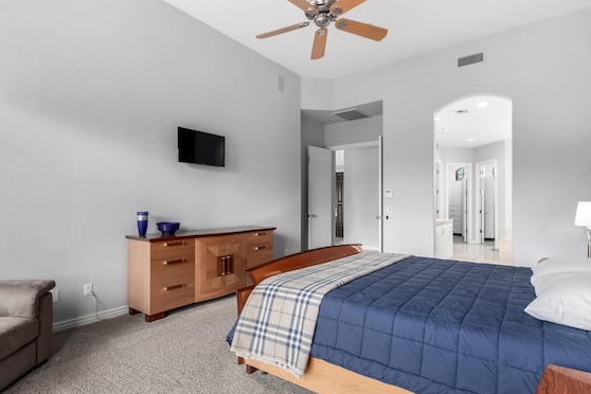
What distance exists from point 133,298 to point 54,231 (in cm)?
93

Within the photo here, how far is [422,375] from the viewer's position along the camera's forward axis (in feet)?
4.57

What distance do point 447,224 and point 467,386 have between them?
17.4 feet

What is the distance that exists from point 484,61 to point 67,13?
4.72m

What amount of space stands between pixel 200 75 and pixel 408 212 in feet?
11.4

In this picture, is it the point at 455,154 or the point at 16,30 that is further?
the point at 455,154

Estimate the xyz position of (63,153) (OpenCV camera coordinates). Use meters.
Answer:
(-2.04, -0.38, 2.84)

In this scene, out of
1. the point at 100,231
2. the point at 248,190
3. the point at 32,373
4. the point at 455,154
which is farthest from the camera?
the point at 455,154

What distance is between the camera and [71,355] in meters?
2.34

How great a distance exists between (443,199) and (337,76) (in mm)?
5784

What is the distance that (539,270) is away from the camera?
77.3 inches

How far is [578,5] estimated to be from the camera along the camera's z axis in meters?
3.54

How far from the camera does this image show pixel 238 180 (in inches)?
177

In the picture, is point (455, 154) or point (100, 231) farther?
point (455, 154)

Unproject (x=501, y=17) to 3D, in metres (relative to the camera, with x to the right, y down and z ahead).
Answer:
(2.45, -2.13, 3.76)

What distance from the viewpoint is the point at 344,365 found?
1599 millimetres

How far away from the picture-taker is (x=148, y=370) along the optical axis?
2147 mm

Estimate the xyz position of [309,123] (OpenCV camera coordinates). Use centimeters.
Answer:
(29, -146, 634)

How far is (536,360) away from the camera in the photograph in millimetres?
1177

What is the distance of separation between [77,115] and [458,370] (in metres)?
3.45

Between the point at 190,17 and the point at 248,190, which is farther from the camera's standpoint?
the point at 248,190

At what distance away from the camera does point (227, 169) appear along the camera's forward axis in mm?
4333

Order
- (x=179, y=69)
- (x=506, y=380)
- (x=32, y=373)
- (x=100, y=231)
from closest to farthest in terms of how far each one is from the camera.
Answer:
1. (x=506, y=380)
2. (x=32, y=373)
3. (x=100, y=231)
4. (x=179, y=69)
